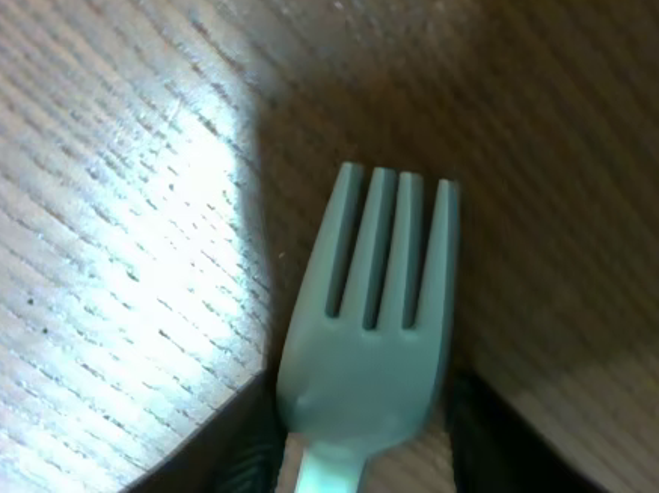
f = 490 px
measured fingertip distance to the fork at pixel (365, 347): 0.9 inches
